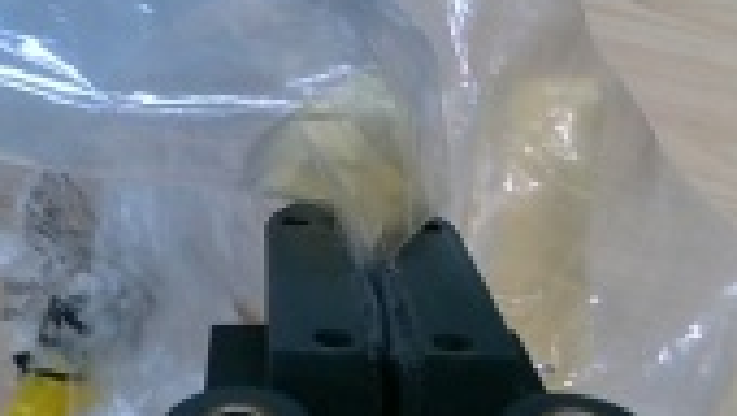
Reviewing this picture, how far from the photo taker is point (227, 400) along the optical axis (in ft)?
0.247

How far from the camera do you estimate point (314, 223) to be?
11.3cm

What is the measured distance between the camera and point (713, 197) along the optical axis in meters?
0.266

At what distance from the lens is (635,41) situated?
30.9cm

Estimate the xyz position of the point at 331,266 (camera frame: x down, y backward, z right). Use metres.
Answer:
(0.006, -0.096, -0.004)

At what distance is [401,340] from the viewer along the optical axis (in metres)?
0.086

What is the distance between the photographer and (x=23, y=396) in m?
0.185

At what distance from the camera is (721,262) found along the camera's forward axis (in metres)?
0.237

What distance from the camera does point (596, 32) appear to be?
1.026 feet

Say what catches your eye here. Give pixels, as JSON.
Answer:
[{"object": "clear pouch", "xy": [570, 227]}]

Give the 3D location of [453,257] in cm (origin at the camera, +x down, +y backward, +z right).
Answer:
(0.5, -10.3, 0.9)

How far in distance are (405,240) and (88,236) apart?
108 millimetres
